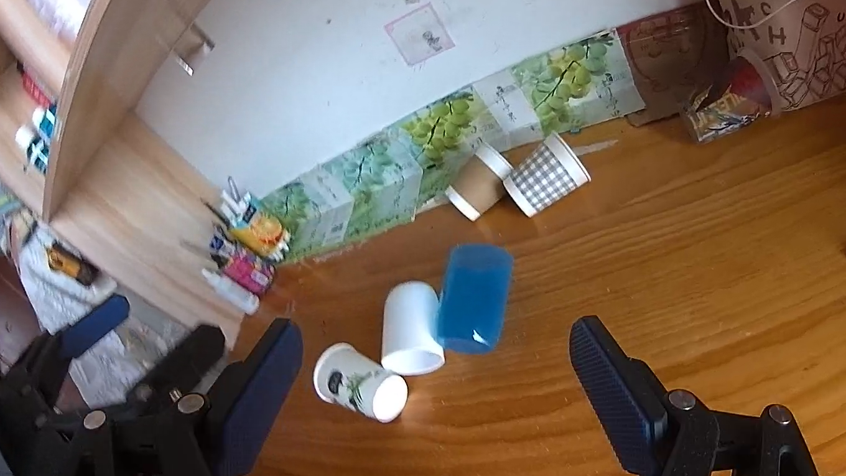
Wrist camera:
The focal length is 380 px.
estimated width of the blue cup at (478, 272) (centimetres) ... 6.4
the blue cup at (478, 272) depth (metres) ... 0.371
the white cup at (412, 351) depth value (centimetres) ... 38.1
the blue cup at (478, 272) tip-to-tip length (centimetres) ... 10.8
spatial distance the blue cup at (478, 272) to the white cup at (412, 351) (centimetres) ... 10.8
